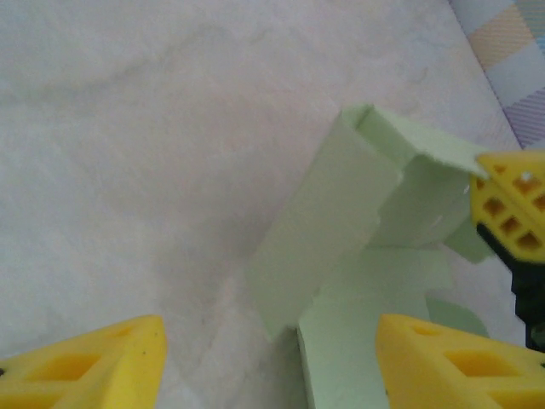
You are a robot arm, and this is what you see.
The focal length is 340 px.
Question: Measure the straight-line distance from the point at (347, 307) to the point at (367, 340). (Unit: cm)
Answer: The distance is about 2.7 centimetres.

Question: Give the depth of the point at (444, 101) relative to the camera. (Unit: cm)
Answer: Maybe 45.7 centimetres.

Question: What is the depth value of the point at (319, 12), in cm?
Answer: Roughly 35.0 centimetres from the viewpoint.

